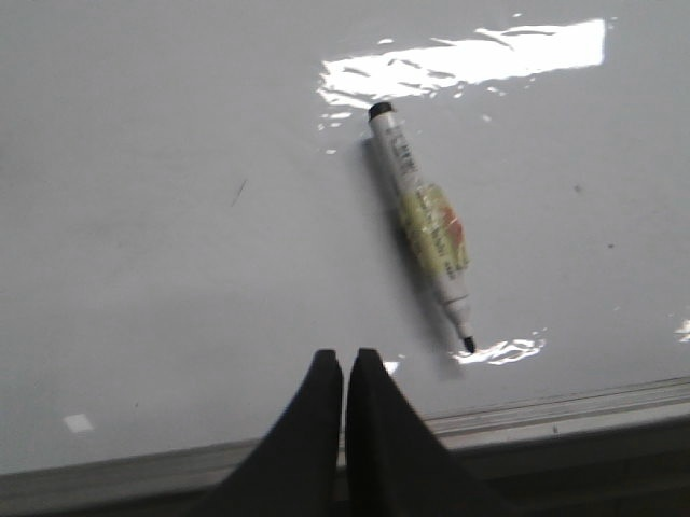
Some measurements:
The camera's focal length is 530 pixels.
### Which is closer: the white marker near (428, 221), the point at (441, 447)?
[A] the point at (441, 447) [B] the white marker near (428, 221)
A

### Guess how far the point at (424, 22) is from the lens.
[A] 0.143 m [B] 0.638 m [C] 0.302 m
C

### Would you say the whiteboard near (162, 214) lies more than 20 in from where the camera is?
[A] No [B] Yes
A

